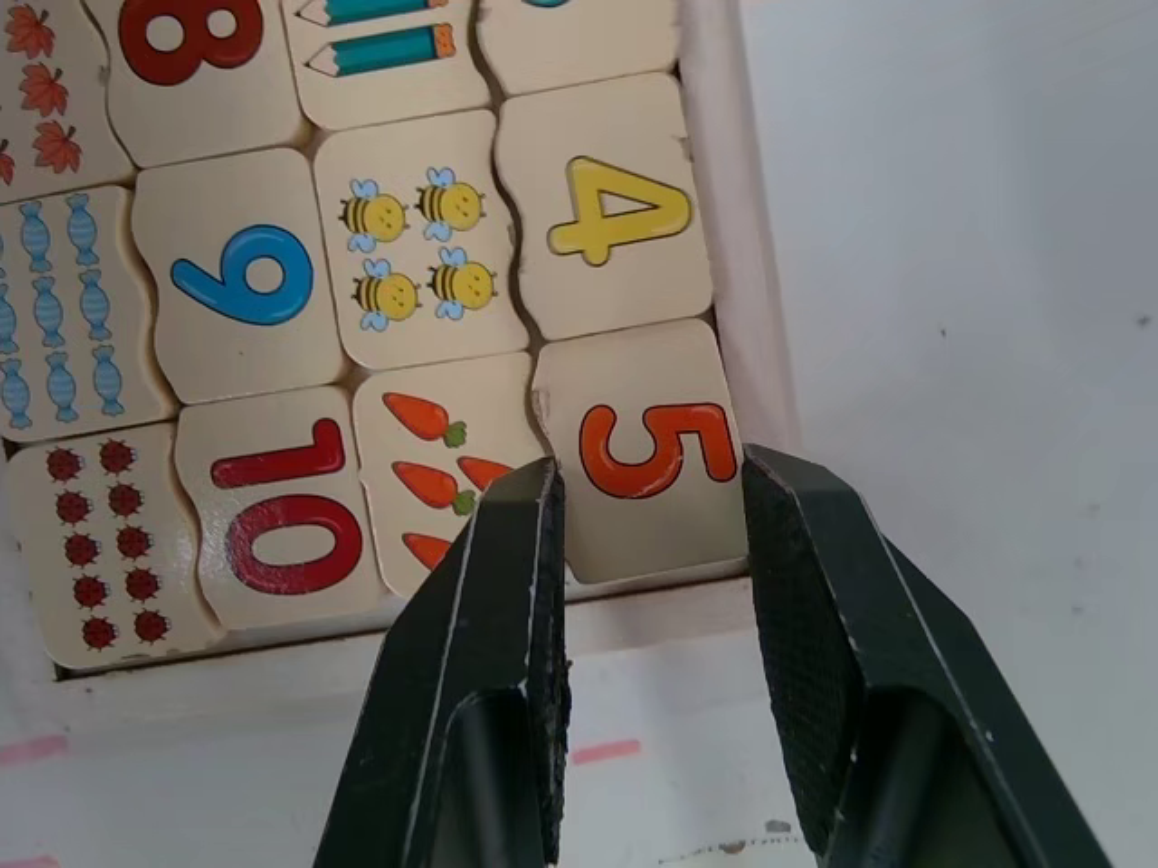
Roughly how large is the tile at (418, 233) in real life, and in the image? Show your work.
Physical span ≈ 3.5 cm
Edges: (402, 124), (437, 360)
Apparent span = √((437 − 402)² + (360 − 124)²) = 239 px
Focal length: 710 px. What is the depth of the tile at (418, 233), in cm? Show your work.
Distance = focal length × physical span ÷ apparent span = 710 × 3.5 ÷ 239 = 10.4 cm
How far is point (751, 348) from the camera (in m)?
0.11
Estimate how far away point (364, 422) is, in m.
0.11
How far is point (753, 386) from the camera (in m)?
0.11
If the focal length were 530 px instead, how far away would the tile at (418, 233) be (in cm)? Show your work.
Distance = focal length × physical span ÷ apparent span = 530 × 3.5 ÷ 239 = 7.8 cm
